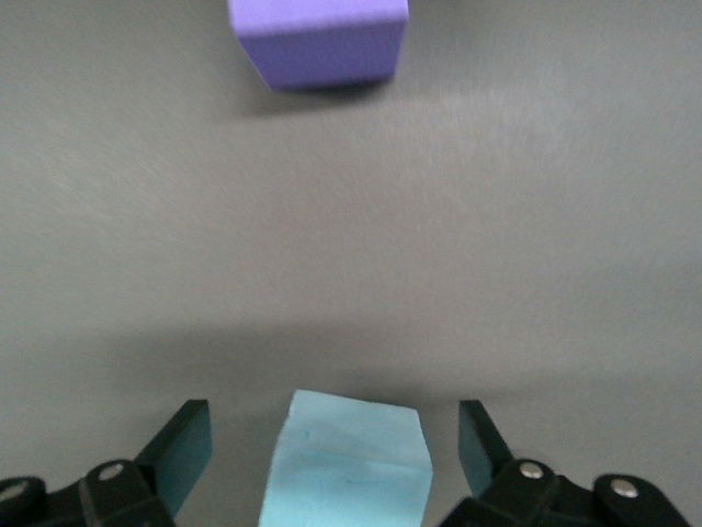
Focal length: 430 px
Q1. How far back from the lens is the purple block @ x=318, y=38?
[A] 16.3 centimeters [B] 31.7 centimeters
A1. [A]

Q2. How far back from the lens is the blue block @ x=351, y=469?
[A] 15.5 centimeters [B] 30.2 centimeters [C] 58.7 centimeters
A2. [A]

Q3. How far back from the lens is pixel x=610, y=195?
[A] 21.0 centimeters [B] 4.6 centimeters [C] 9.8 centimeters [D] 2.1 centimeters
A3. [A]

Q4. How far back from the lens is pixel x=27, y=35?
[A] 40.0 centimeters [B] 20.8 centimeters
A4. [B]

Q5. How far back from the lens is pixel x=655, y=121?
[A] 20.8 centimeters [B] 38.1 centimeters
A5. [A]

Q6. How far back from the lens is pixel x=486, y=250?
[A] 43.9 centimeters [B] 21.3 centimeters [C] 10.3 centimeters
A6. [B]

